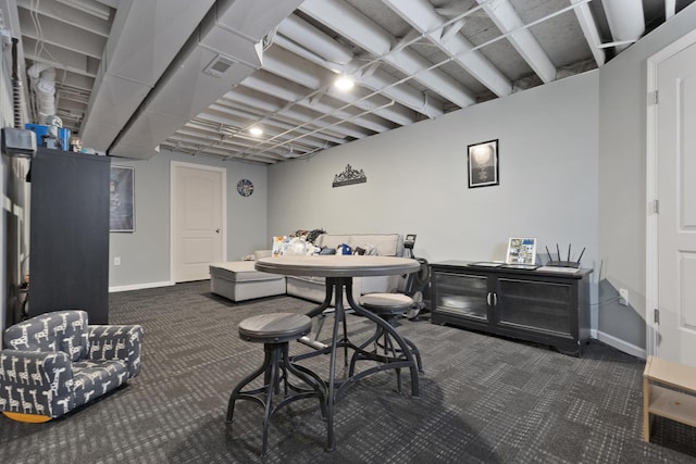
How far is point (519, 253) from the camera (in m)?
3.221
